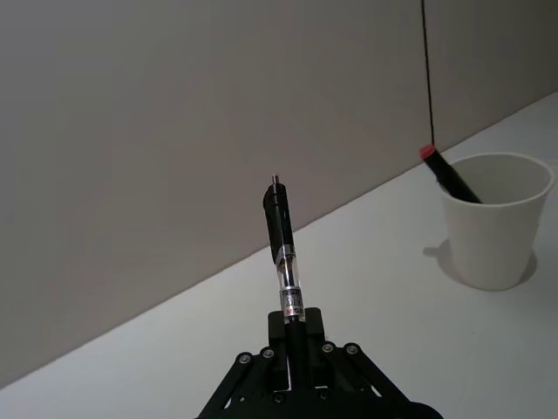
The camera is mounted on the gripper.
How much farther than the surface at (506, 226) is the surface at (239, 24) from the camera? ~8.0 centimeters
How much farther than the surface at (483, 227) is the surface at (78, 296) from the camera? ~14.6 centimeters
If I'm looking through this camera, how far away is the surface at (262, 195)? ~51.2 centimeters
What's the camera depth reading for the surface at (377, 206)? ~50.4 centimeters
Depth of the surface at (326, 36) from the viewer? ~43.7 centimeters
